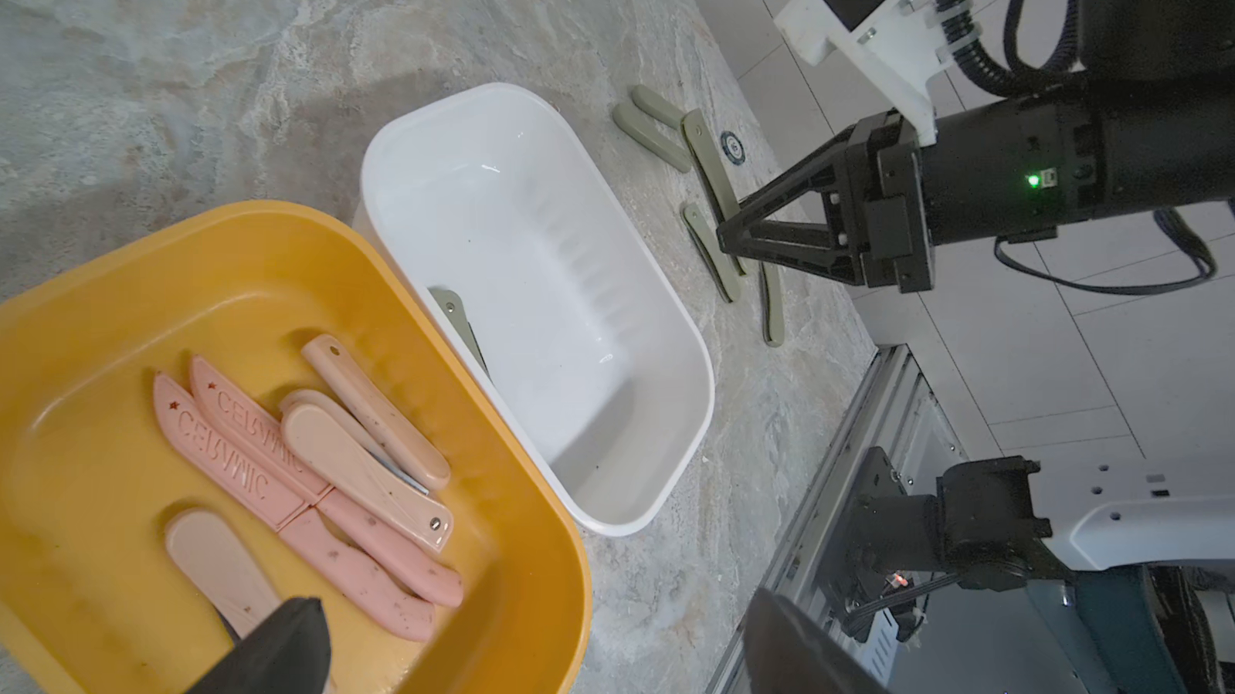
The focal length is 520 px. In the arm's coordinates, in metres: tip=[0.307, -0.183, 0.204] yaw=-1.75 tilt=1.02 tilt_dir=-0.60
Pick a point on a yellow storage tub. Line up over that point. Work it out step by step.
Yellow storage tub: pixel (38, 479)
Going straight down, the gripper lands at: (321, 579)
Gap right in the picture ~ -0.108 m
Gap up in the picture ~ 0.034 m
Picture right, in the arm's axes = (cos(yaw), sin(yaw)) = (cos(-1.75), sin(-1.75)) = (-0.178, -0.984)
Picture up, in the arm's axes = (-sin(yaw), cos(yaw)) = (0.984, -0.178)
Move = gap right * picture right + gap up * picture up = -0.108 * (-0.178, -0.984) + 0.034 * (0.984, -0.178) = (0.053, 0.100) m
New position = tip + move = (0.307, -0.183) + (0.053, 0.100) = (0.360, -0.083) m
Distance to move = sqrt(0.053**2 + 0.100**2) = 0.113 m
Lined up before the move (within 0.02 m)? 0.113 >= 0.02, so no
